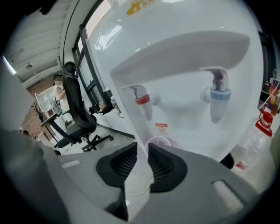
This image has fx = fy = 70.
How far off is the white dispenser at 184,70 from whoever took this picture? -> The depth is 85 millimetres.
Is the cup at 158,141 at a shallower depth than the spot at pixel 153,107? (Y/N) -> N
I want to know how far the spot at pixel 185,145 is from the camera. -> The camera is 169 millimetres from the spot at pixel 185,145.
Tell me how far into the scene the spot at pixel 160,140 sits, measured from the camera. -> 195 millimetres from the camera.
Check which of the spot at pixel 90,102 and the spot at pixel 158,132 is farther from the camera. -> The spot at pixel 90,102 sits farther back.
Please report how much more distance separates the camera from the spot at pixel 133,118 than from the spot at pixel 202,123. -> 79 millimetres farther.
